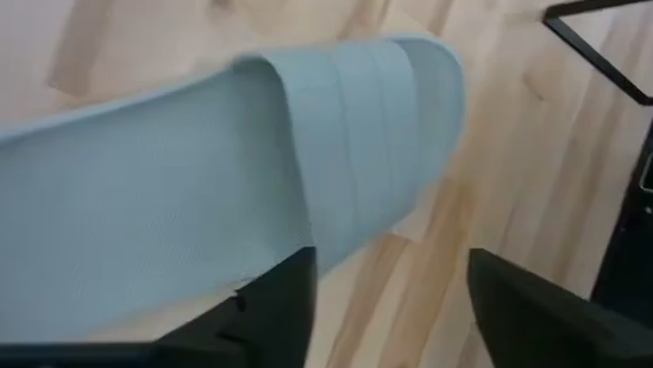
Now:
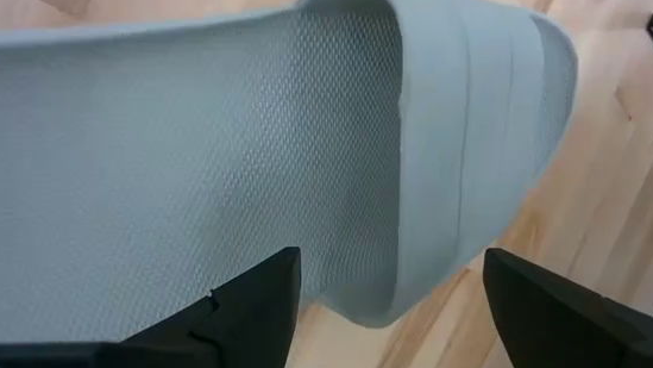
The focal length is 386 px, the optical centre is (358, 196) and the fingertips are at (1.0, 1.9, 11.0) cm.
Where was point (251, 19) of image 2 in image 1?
[196, 83]
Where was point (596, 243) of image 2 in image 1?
[528, 206]
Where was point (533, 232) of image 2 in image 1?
[464, 202]
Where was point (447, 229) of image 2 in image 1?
[350, 221]
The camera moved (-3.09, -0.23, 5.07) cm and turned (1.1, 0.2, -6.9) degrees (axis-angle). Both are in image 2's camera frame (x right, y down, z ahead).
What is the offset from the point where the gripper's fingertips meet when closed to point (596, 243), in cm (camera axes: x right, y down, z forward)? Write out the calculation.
In image 1: (528, 206)
Lens distortion: small
Without the rotation = (528, 206) rotated by (-1.1, -0.2, 6.9) degrees = (524, 234)
Parallax in x = 524 - 596 = -72 px
Pixels from centre = 524 - 358 = 166 px
Depth = (focal length · move right - pixels from centre · move ahead) / parallax = (386 · (-3.09) - 166 · 5.07) / (-72) = (-1192.74 - 841.62) / (-72) = -2034.36 / (-72) = 28.3 cm
Right of the camera = (x - centre x) · depth / focal length = (596 - 358) · 28.3 / 386 = 17.4 cm
Down from the camera = (y - centre y) · depth / focal length = (243 - 196) · 28.3 / 386 = 3.4 cm
Offset = (right, down, depth) - fingertips = (17.4, 3.4, 28.3) - (1.0, 1.9, 11.0) = (16.4, 1.5, 17.3) cm
Between the fingers? no
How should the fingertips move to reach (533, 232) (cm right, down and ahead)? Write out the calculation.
In image 1: (464, 202)
Lens distortion: small
Without the rotation = (464, 202) rotated by (-1.1, -0.2, 6.9) degrees = (461, 222)
Parallax in x = 461 - 533 = -72 px
Pixels from centre = 461 - 358 = 103 px
Depth = (focal length · move right - pixels from centre · move ahead) / parallax = (386 · (-3.09) - 103 · 5.07) / (-72) = (-1192.74 - 522.21) / (-72) = -1714.95 / (-72) = 23.8 cm
Right of the camera = (x - centre x) · depth / focal length = (533 - 358) · 23.8 / 386 = 10.8 cm
Down from the camera = (y - centre y) · depth / focal length = (232 - 196) · 23.8 / 386 = 2.2 cm
Offset = (right, down, depth) - fingertips = (10.8, 2.2, 23.8) - (1.0, 1.9, 11.0) = (9.8, 0.3, 12.8) cm
Between the fingers? no
